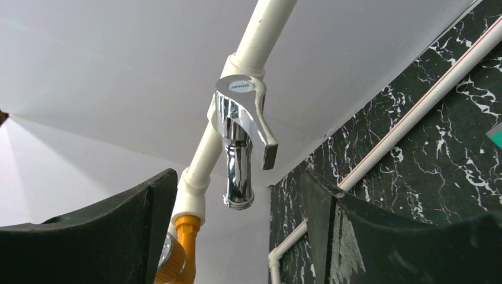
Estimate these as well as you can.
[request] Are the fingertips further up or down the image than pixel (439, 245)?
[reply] up
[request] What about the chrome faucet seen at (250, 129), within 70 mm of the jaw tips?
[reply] yep
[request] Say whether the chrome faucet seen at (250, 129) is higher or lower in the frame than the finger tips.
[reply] higher
